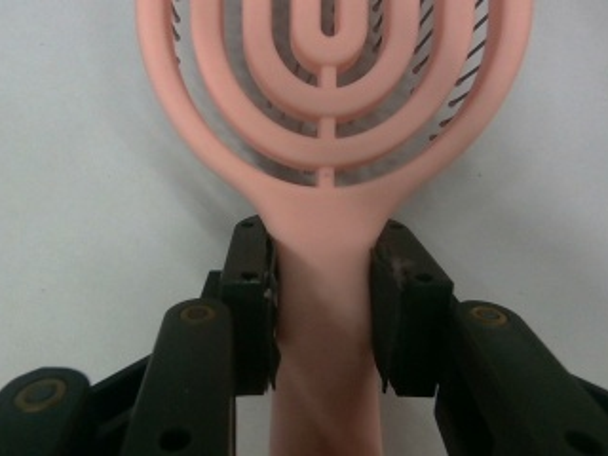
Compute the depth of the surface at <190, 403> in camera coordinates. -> 0.048 m
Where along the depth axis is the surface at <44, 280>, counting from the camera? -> 0.105 m
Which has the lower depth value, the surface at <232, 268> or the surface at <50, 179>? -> the surface at <232, 268>
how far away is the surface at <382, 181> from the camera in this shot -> 0.075 m
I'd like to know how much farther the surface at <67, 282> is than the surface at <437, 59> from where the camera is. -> 0.034 m
